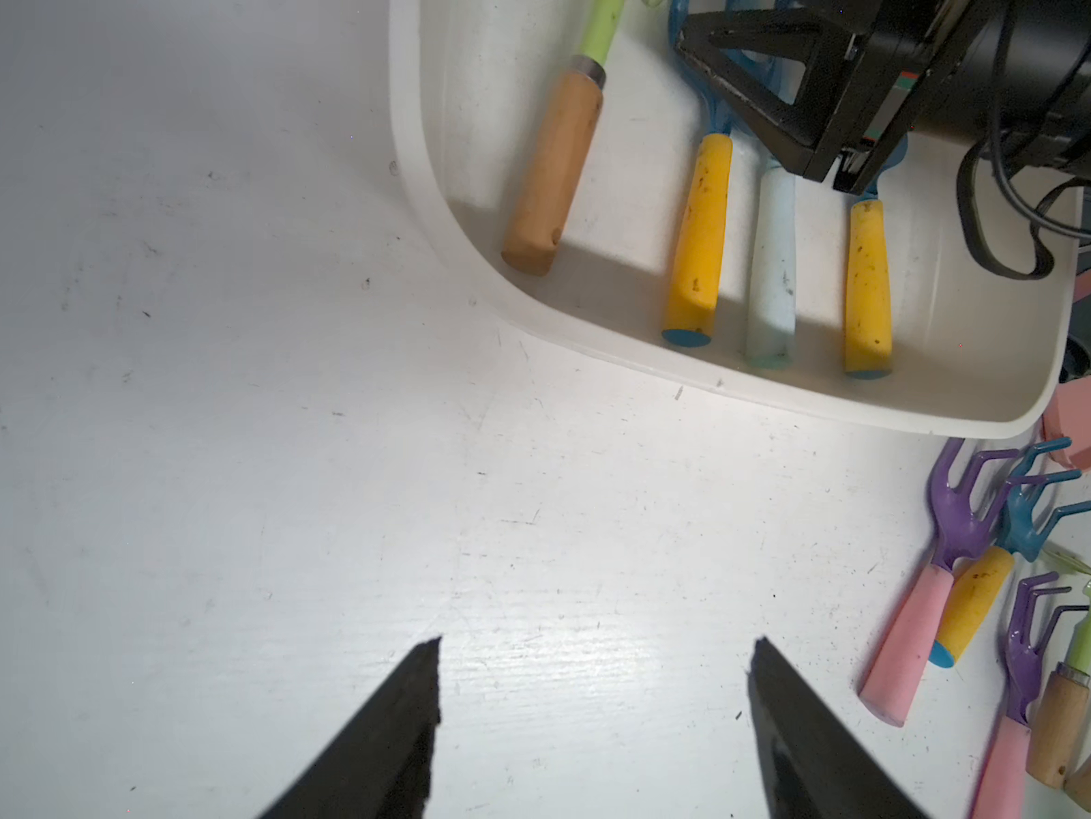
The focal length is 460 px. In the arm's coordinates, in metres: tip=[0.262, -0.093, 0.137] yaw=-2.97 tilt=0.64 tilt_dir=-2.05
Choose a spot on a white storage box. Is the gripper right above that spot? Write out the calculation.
White storage box: pixel (476, 55)
Where the gripper would land: (481, 524)
Error right in the image ≈ -0.005 m
Error up in the image ≈ 0.195 m
Image right, in the arm's axes = (cos(yaw), sin(yaw)) = (cos(-2.97), sin(-2.97)) = (-0.985, -0.171)
Image up, in the arm's axes = (-sin(yaw), cos(yaw)) = (0.171, -0.985)
Move = error right × image right + error up × image up = -0.005 × (-0.985, -0.171) + 0.195 × (0.171, -0.985) = (0.038, -0.191) m
Goal = tip + move = (0.262, -0.093) + (0.038, -0.191) = (0.300, -0.284) m
Length of the move = √(0.038² + (-0.191)²) = 0.195 m
Lined up (within 0.02 m)? 0.195 ≥ 0.02, so no
